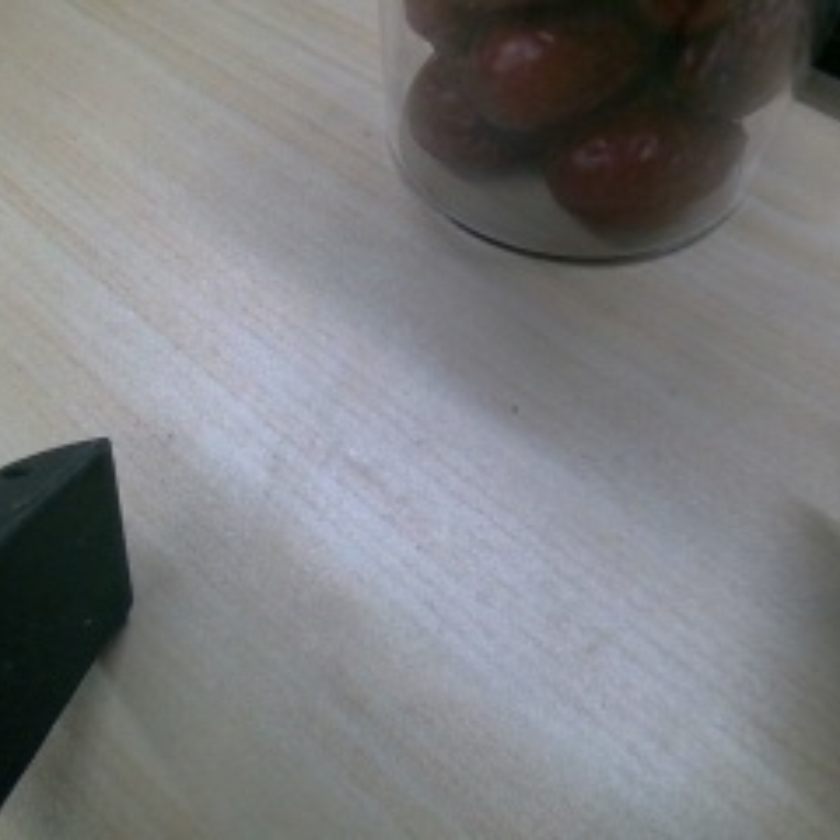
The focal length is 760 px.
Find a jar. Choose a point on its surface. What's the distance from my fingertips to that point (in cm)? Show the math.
Where the fingertips would meet: at (485, 463), depth: about 11.2 cm
Jar: at (582, 110), depth: about 9.8 cm
Forward = object depth - fingertip depth = 9.8 - 11.2 = -1.4 cm
Right of the fingertips: about 1.1 cm
Down from the fingertips: about -4.7 cm
Straight-line distance = sqrt(forward^2 + right^2 + down^2) = sqrt((-1.4)^2 + 1.1^2 + (-4.7)^2) = 5.0 cm
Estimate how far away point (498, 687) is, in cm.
9.2
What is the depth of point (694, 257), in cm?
12.1
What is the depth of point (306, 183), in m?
0.129
